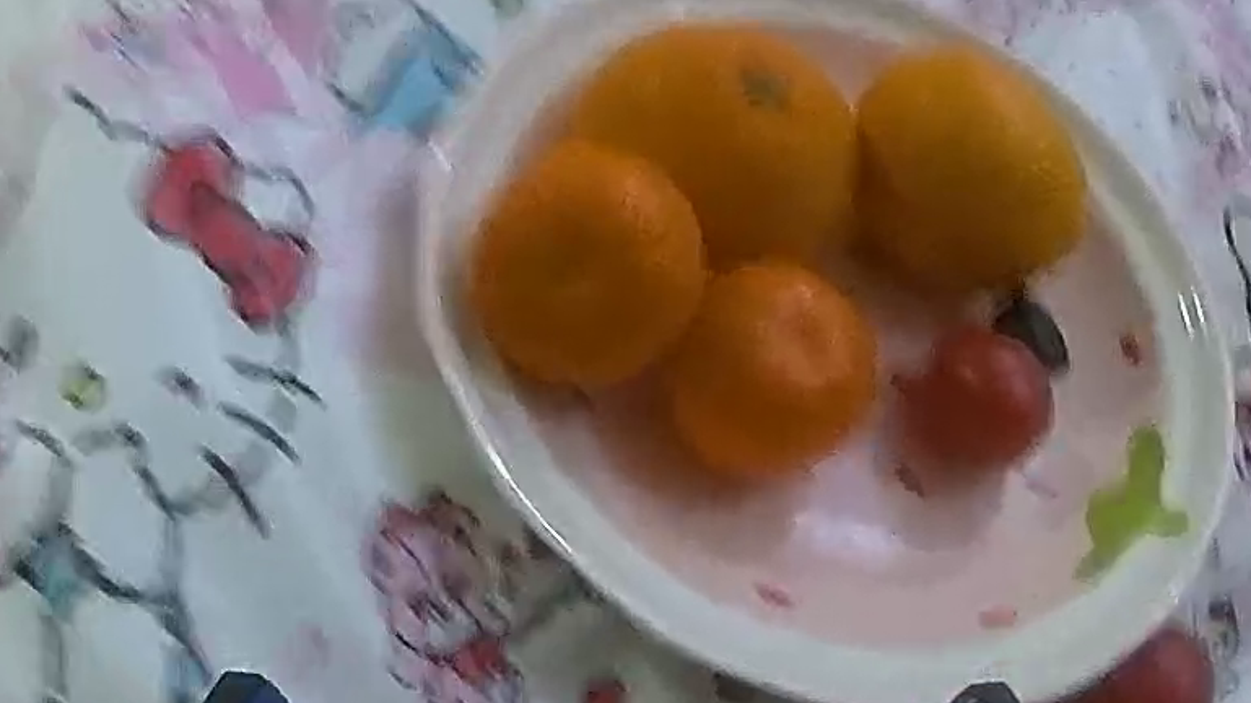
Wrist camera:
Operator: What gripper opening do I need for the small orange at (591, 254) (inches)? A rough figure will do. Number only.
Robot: 2
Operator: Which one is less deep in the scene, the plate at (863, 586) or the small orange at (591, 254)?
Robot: small orange
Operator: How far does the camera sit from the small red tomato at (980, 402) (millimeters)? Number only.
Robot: 209
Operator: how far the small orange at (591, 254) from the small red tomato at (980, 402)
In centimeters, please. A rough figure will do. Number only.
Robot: 9
